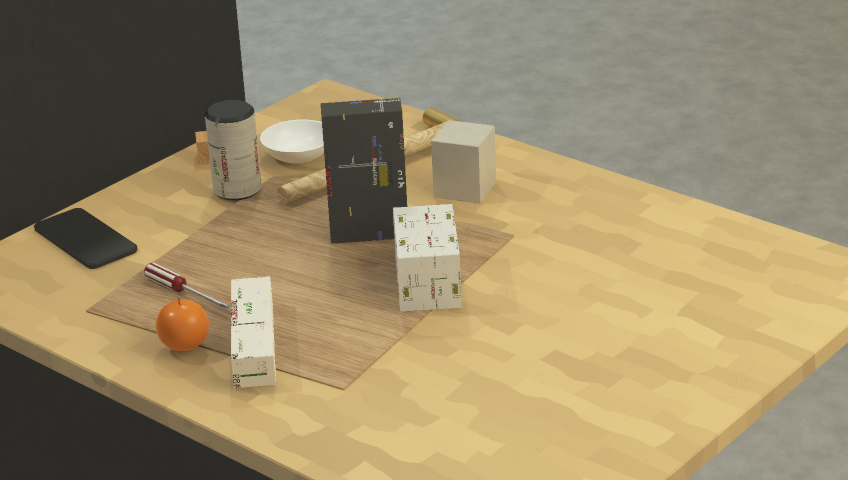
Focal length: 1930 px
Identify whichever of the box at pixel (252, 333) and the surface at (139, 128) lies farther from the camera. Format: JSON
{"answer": "surface at (139, 128)"}
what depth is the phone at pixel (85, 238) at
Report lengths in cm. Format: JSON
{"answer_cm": 251}
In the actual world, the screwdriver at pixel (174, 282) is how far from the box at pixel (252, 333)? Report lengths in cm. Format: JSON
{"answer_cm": 20}
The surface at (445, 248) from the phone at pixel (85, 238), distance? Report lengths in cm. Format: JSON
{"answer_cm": 51}
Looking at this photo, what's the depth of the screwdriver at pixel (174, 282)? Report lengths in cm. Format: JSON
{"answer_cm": 238}
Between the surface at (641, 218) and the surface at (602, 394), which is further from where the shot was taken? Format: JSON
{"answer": "surface at (641, 218)"}
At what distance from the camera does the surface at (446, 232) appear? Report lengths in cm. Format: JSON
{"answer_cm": 234}
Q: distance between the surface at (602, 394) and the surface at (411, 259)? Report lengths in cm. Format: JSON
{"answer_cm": 29}
